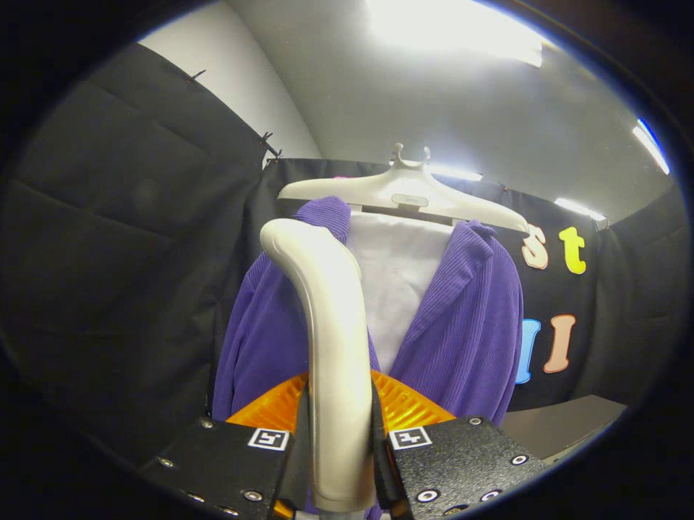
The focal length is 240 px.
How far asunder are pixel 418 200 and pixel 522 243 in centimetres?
81.2

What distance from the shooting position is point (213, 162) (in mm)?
713

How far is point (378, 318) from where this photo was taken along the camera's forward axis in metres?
0.240

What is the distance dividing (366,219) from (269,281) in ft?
0.461

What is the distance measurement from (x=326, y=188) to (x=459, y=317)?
0.260 m

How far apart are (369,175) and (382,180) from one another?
2.144 ft

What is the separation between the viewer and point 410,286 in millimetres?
247

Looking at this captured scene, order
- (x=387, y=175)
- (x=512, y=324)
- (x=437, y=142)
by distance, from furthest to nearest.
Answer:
(x=437, y=142), (x=387, y=175), (x=512, y=324)

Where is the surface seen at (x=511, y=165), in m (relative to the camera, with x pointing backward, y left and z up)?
(-1.957, -1.832, 1.232)

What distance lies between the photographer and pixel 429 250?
10.17 inches

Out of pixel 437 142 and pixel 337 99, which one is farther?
pixel 437 142

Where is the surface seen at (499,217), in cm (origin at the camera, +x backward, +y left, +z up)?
(-28.9, -22.3, 7.4)

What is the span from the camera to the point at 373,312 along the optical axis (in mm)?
244

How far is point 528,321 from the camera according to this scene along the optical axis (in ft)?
2.204

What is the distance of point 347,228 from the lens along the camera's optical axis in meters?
0.269

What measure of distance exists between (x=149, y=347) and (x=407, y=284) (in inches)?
29.05

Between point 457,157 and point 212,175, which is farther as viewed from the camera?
point 457,157

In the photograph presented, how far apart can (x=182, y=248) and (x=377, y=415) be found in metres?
0.764

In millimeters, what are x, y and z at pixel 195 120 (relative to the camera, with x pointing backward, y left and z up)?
(-577, 538, 590)

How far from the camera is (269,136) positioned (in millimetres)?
1024

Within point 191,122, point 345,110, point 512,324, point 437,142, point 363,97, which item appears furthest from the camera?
point 437,142

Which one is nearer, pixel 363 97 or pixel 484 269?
pixel 484 269

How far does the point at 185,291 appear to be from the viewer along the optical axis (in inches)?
24.22
